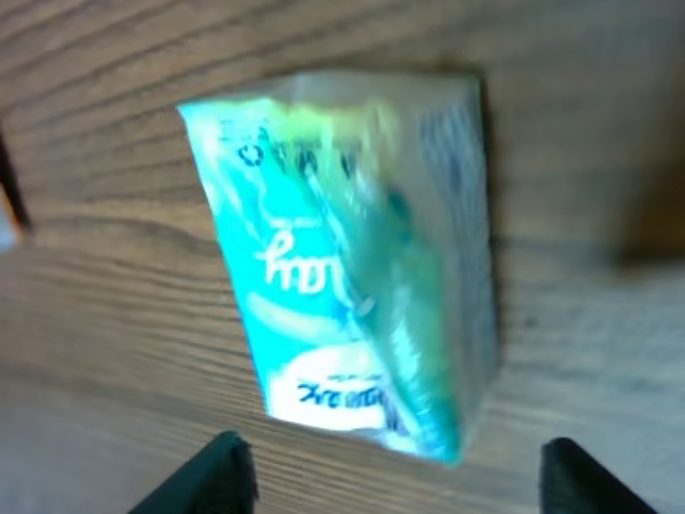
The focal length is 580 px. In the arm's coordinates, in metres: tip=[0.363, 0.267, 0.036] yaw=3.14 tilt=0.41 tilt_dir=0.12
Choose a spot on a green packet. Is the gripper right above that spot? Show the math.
Green packet: at (338, 152)
Going straight down, the gripper lands at: (433, 424)
Error right in the image: about -0.016 m
Error up in the image: about 0.049 m
Image right, in the arm's axes = (cos(yaw), sin(yaw)) = (cos(3.14), sin(3.14)) = (-1.000, 0.002)
Image up, in the arm's axes = (-sin(yaw), cos(yaw)) = (-0.002, -1.000)
Move = error right * image right + error up * image up = -0.016 * (-1.000, 0.002) + 0.049 * (-0.002, -1.000) = (0.016, -0.049) m
New position = tip + move = (0.363, 0.267) + (0.016, -0.049) = (0.379, 0.218) m
Distance to move = sqrt(0.016^2 + (-0.049)^2) = 0.052 m
Lined up (within 0.02 m)? 0.052 >= 0.02, so no
